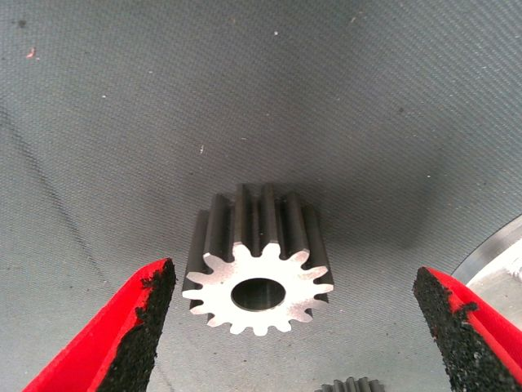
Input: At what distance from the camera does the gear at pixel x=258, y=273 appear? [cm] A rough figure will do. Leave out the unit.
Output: 8
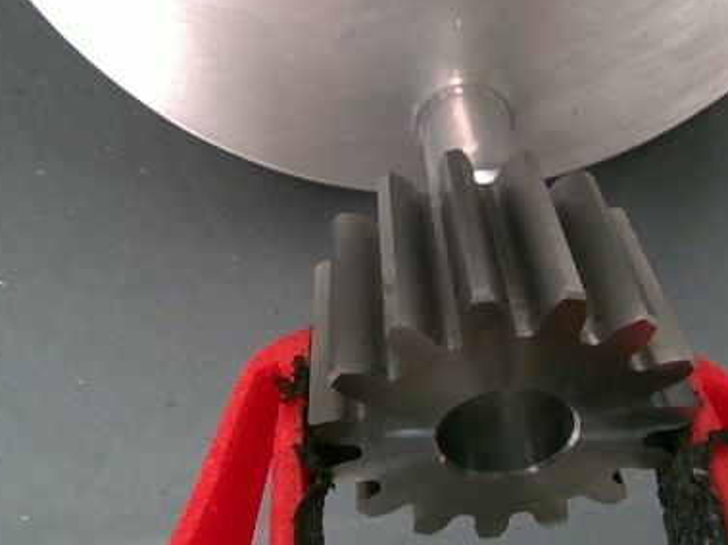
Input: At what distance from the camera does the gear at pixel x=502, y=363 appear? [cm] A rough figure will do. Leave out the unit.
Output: 7
